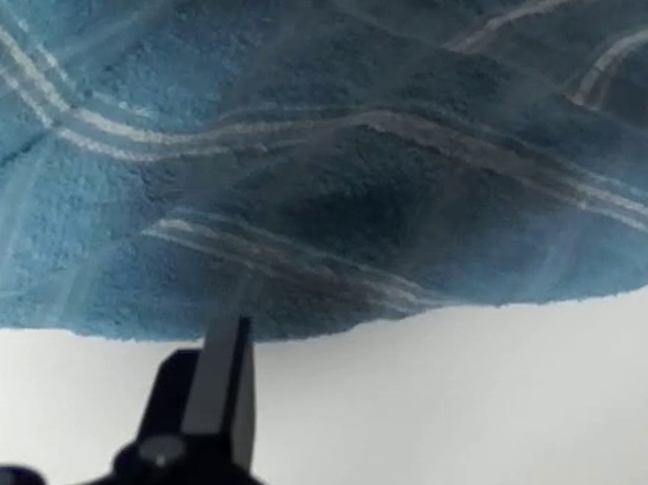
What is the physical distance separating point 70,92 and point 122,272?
0.215 ft

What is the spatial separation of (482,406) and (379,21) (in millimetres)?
231

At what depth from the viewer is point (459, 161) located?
0.978 feet

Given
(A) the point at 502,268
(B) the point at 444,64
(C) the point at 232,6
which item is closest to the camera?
(C) the point at 232,6

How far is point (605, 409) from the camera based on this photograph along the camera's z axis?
0.44m

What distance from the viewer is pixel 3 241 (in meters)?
0.26

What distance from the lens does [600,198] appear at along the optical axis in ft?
1.07

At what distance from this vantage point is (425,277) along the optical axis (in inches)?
12.85

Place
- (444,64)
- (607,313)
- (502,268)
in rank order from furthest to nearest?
(607,313), (502,268), (444,64)

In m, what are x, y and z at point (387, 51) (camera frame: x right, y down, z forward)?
(0.017, -0.051, 0.251)

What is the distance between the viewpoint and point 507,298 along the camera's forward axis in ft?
1.13

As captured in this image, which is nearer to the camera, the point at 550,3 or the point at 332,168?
the point at 550,3

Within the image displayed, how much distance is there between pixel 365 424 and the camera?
1.295 feet

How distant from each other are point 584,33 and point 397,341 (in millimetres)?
142

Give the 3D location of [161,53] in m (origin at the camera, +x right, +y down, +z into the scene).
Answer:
(-0.041, -0.048, 0.238)

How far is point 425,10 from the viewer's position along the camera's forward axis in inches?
8.92

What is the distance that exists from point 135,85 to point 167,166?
0.03m

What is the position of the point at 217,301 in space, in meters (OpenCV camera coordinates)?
(-0.034, 0.019, 0.304)

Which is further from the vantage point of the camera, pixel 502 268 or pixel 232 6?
pixel 502 268

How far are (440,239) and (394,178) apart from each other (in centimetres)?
3.4

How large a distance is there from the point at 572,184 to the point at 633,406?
6.87 inches

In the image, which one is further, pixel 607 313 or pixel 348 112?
pixel 607 313

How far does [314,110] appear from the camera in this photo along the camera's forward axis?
261 millimetres
